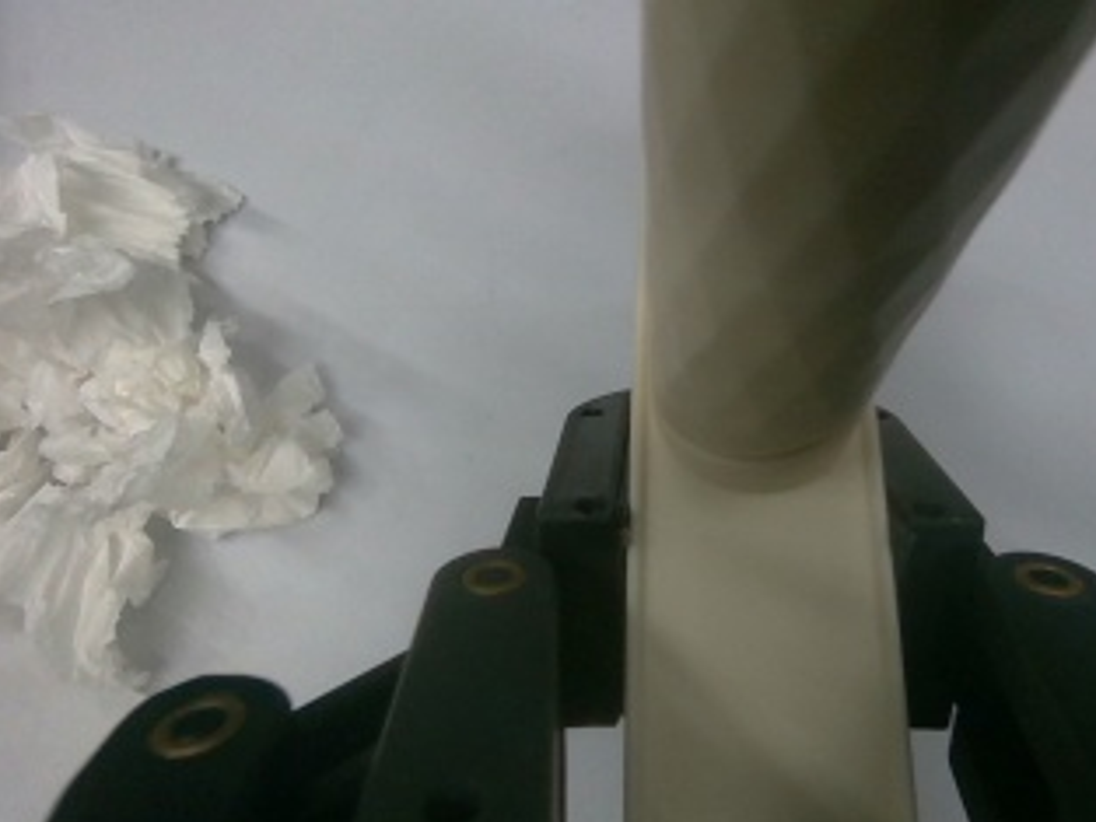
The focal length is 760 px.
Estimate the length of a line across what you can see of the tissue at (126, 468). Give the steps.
Physical size ≈ 12.8 cm
Endpoints: (126, 141), (126, 683)
Size in pixels = 683 - 141 = 542 px
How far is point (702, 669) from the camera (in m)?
0.074
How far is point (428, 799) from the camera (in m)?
0.049
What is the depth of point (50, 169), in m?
0.178
